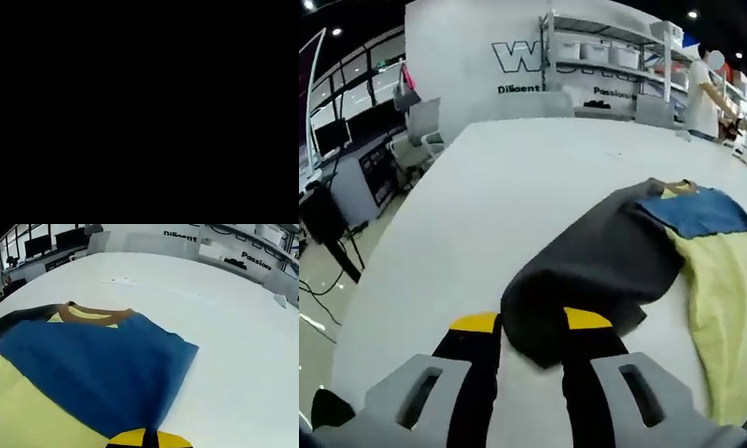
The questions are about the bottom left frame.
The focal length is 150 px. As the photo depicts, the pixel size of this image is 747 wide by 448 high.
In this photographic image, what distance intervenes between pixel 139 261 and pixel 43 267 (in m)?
1.753

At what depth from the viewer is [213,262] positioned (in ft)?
5.085

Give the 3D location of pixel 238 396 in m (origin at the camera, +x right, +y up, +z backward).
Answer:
(0.103, -0.064, -0.137)

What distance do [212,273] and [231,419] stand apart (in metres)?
0.635

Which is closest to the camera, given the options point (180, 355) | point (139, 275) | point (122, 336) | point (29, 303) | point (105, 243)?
point (180, 355)

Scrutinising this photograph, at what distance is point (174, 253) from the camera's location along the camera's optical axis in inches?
36.99

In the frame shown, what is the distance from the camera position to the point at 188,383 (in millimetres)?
148

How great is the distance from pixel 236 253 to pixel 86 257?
7.360 ft

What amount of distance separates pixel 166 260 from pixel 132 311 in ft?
1.827

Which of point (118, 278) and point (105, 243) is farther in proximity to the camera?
point (105, 243)

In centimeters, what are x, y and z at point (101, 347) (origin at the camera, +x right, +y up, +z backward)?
(-5.7, -1.2, -16.9)

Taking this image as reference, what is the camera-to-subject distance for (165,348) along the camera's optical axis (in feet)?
0.551

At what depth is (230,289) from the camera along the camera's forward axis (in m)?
0.436

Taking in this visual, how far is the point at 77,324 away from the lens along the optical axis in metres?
0.200

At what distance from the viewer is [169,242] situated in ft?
2.974

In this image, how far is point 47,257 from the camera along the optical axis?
4.902ft

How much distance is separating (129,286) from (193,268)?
0.413 m

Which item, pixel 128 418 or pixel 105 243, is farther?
pixel 105 243

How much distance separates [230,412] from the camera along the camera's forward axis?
12.2 centimetres

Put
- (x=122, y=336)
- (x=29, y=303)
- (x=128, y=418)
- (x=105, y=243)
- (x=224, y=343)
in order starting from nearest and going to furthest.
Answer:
(x=128, y=418), (x=122, y=336), (x=224, y=343), (x=29, y=303), (x=105, y=243)

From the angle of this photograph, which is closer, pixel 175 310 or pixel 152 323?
pixel 152 323

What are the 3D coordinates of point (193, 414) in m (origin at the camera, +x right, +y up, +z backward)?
(0.043, -0.073, -0.121)

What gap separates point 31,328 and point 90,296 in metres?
0.145
